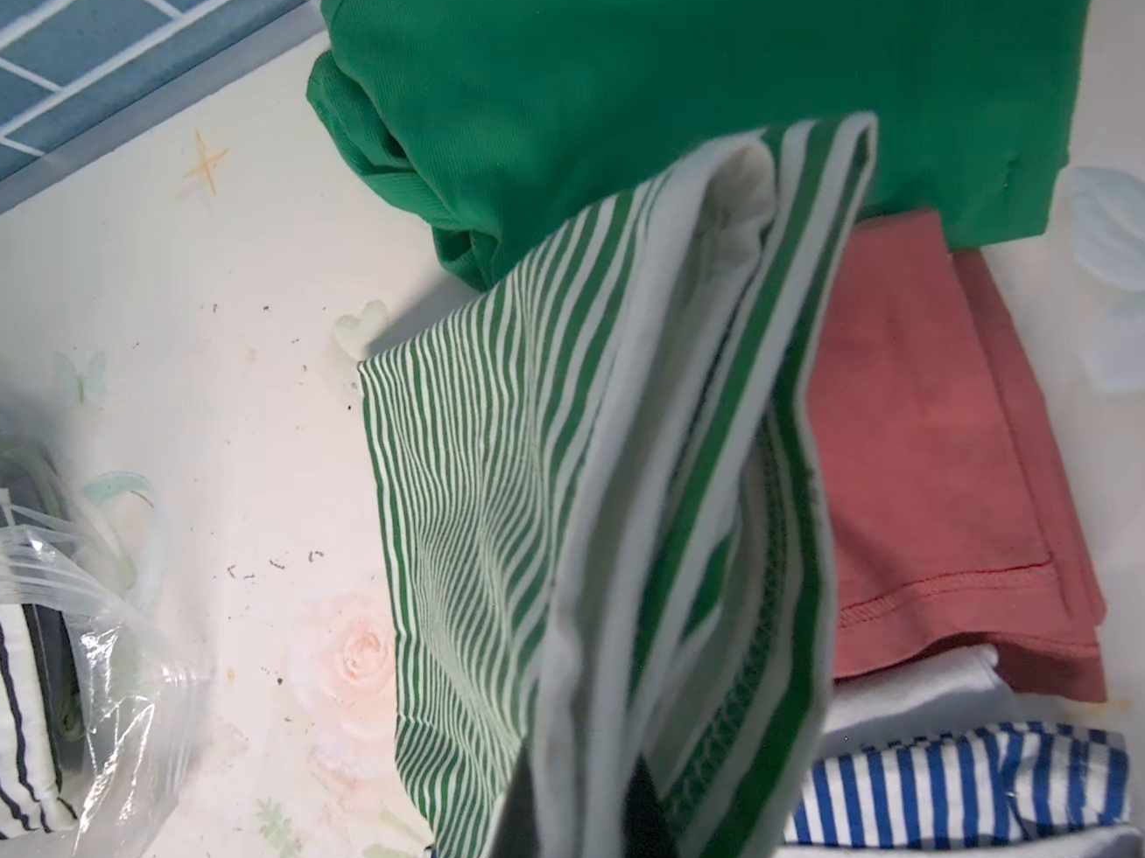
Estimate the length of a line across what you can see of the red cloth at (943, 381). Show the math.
Actual size ≈ 15.3 cm
Edge pixels: (927, 210), (969, 642)
Apparent size = √((969 - 927)² + (642 - 210)²) = 434 px
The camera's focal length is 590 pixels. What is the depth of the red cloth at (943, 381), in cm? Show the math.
Depth = focal length × actual size / apparent size = 590 × 15.3 / 434 = 20.8 cm
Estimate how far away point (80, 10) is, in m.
0.301
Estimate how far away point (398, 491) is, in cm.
28.0
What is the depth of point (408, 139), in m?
0.272
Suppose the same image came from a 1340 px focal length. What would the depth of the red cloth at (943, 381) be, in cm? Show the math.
Depth = focal length × actual size / apparent size = 1340 × 15.3 / 434 = 47.2 cm
